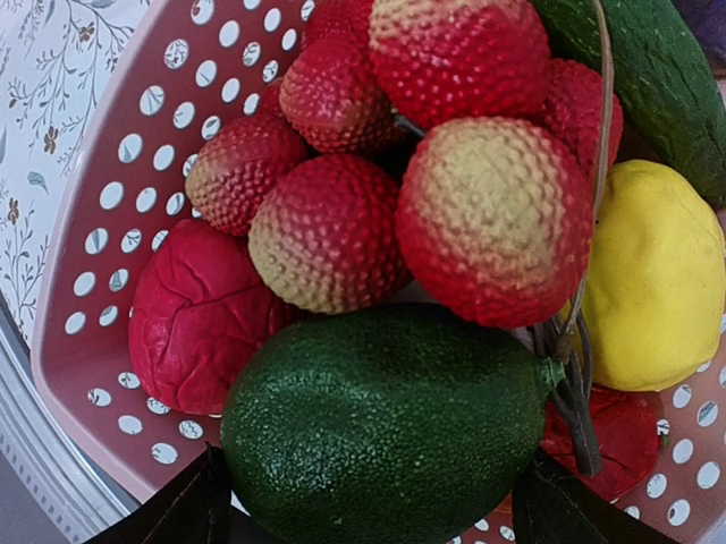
If an object at the centre and the pink basket located at 200,59 were listed from left to right, would the pink basket located at 200,59 be listed before or after the centre object?
before

If the green cucumber located at 666,90 were slid straight up to the top edge of the photo, would it still be in the right half?
yes

